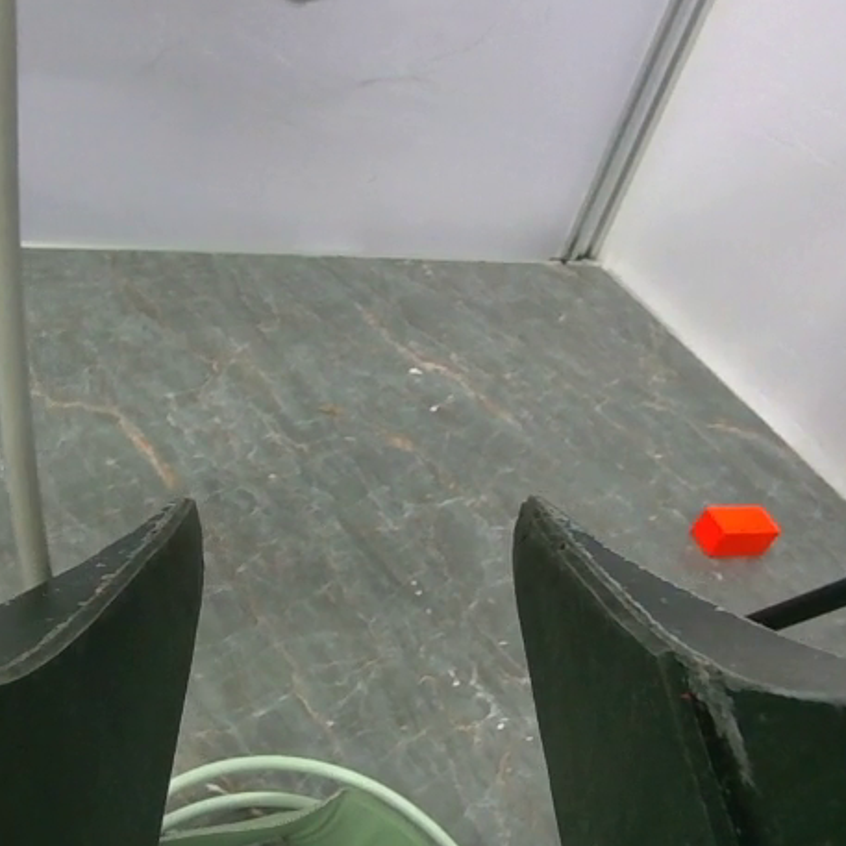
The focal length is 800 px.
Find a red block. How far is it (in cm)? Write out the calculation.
Position in the image: (732, 530)
Endpoints: (693, 531), (778, 531)
Size in pixels = 778 - 693 = 85 px
Actual size ~ 5.8 cm
Distance = focal length * actual size / size in pixels = 800 * 5.8 / 85 = 54.6 cm
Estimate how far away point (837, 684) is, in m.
0.07
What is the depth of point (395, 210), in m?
0.86
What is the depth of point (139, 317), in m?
0.62
